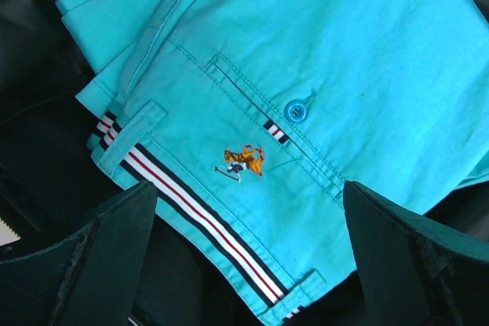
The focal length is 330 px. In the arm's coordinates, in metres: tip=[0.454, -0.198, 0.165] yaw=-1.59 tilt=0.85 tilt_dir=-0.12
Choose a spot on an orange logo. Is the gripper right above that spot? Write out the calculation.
Orange logo: pixel (243, 162)
Where the gripper would land: (235, 168)
Gap right in the picture ≈ 0.006 m
Gap up in the picture ≈ 0.004 m
Picture right, in the arm's axes = (cos(yaw), sin(yaw)) = (cos(-1.59), sin(-1.59)) = (-0.019, -1.000)
Picture up, in the arm's axes = (-sin(yaw), cos(yaw)) = (1.000, -0.019)
Move = gap right × picture right + gap up × picture up = 0.006 × (-0.019, -1.000) + 0.004 × (1.000, -0.019) = (0.004, -0.006) m
Target = tip + move = (0.454, -0.198) + (0.004, -0.006) = (0.458, -0.204) m
Length of the move = √(0.004² + (-0.006)²) = 0.007 m
Lined up (within 0.02 m)? 0.007 < 0.02, so yes
